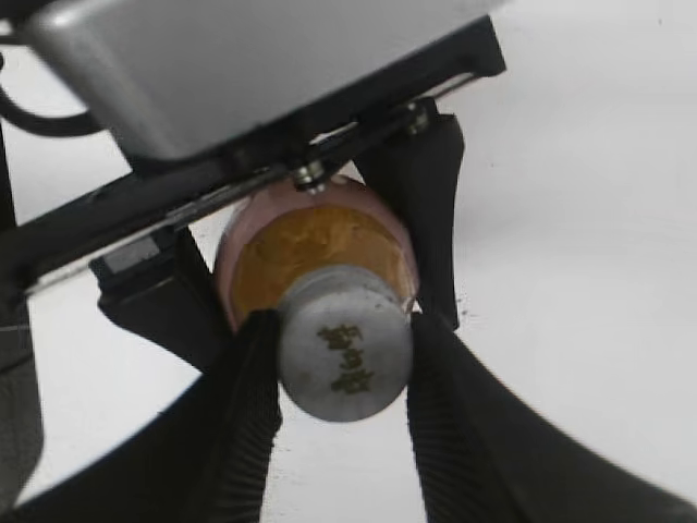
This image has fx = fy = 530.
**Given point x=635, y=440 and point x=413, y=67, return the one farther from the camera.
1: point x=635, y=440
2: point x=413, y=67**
1

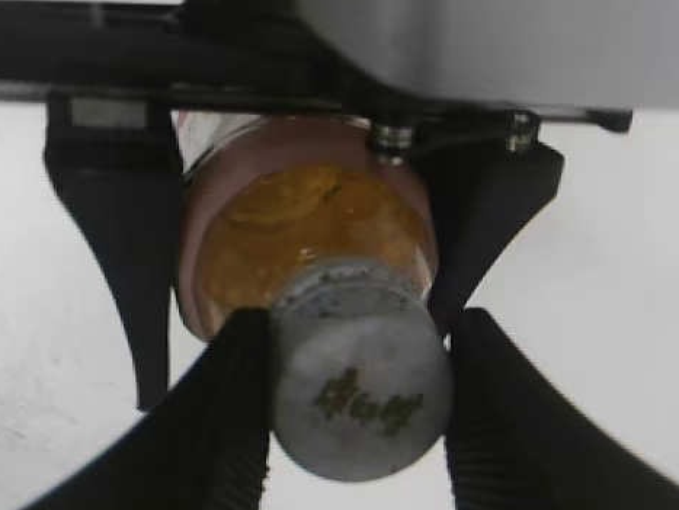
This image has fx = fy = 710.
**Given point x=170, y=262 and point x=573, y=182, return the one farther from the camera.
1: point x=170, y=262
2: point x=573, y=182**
2

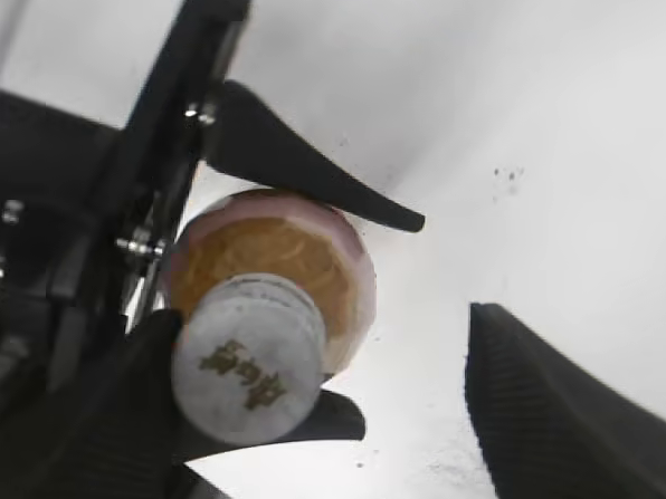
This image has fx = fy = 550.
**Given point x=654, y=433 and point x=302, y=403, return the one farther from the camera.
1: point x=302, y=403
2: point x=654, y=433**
1

